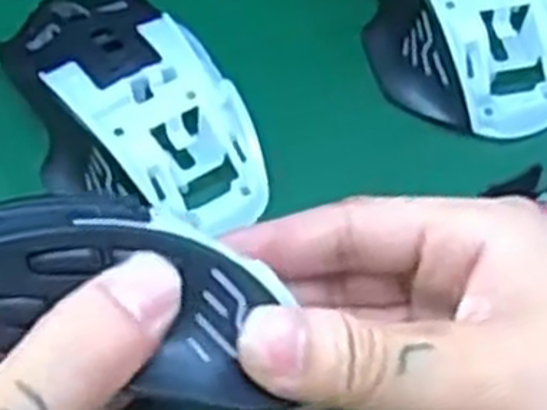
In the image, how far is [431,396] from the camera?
24.1 cm

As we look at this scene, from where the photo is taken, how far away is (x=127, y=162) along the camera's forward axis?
1.150 ft

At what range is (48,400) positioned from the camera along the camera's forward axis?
0.216 metres

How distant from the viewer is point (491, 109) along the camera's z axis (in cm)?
39.2

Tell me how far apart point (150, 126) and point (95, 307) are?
0.140 m

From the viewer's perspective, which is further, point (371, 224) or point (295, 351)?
point (371, 224)

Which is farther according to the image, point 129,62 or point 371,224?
point 129,62

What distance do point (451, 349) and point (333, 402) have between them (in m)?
0.029

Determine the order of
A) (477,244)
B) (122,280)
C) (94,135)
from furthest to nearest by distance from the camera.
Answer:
(94,135) > (477,244) > (122,280)

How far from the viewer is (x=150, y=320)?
230mm

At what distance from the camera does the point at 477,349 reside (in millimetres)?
245

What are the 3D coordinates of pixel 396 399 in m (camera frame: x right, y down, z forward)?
(0.028, 0.044, 0.243)

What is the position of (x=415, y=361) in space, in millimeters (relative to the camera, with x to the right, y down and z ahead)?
(32, 35, 241)

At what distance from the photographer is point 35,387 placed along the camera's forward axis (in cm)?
21.6

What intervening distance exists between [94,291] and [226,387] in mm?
38

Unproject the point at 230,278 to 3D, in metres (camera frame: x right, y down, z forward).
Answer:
(-0.010, 0.017, 0.247)

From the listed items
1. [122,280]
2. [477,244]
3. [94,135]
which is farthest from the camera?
[94,135]

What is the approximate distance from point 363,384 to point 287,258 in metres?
0.058

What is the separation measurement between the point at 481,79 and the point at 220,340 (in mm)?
184

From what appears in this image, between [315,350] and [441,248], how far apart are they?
0.053m

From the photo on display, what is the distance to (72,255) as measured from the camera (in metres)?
0.235

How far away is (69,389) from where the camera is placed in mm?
218

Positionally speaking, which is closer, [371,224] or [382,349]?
[382,349]
